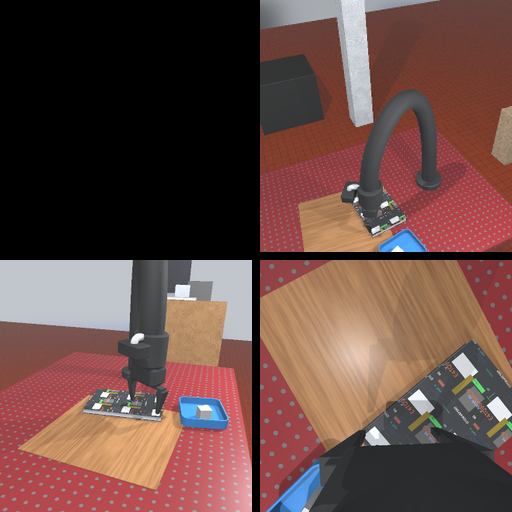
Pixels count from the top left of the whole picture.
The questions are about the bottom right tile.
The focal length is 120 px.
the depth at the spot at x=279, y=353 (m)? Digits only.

0.144

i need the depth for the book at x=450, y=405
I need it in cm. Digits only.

14.0

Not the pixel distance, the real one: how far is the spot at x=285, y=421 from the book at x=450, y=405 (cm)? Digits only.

20.1

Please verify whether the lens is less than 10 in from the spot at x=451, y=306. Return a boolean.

true

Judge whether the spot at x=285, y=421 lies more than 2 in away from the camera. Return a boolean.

true

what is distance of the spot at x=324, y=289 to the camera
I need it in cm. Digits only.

14.4

